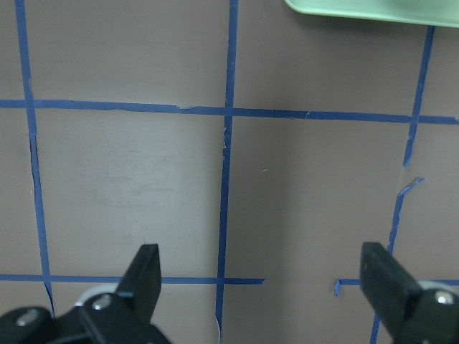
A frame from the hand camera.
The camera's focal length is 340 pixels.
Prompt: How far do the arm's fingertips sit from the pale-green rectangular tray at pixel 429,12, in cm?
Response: The fingertips are 39.4 cm from the pale-green rectangular tray at pixel 429,12.

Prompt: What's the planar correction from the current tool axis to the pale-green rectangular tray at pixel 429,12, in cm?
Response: The sideways and vertical offset from the gripper's axis to the pale-green rectangular tray at pixel 429,12 is 21.2 cm to the right and 17.4 cm up.

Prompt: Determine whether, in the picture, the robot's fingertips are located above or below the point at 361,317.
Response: In the picture, the robot's fingertips are above the point at 361,317.

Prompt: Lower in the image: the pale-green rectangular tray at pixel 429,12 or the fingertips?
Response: In the image, the fingertips appear lower than the pale-green rectangular tray at pixel 429,12.

